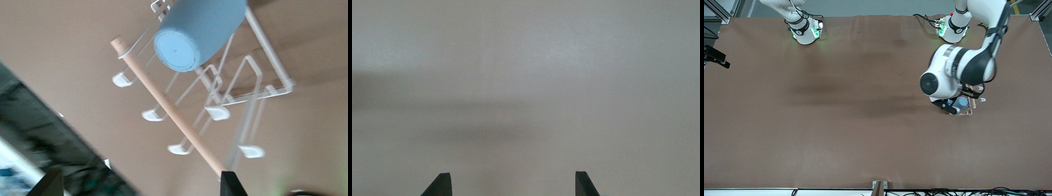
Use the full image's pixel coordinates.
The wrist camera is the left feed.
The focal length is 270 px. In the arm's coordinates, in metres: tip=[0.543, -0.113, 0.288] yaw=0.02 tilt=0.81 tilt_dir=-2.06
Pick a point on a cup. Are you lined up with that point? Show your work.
Cup: at (200, 20)
Going straight down, the gripper lands at: (219, 46)
Gap right in the picture ≈ -0.019 m
Gap up in the picture ≈ 0.027 m
Picture right, in the arm's axes = (cos(yaw), sin(yaw)) = (cos(0.02), sin(0.02)) = (1.000, 0.020)
Picture up, in the arm's axes = (-sin(yaw), cos(yaw)) = (-0.020, 1.000)
Move = gap right × picture right + gap up × picture up = -0.019 × (1.000, 0.020) + 0.027 × (-0.020, 1.000) = (-0.020, 0.027) m
Target = tip + move = (0.543, -0.113) + (-0.020, 0.027) = (0.523, -0.086) m
Length of the move = √((-0.020)² + 0.027²) = 0.034 m
Lined up (within 0.02 m)? 0.034 ≥ 0.02, so no
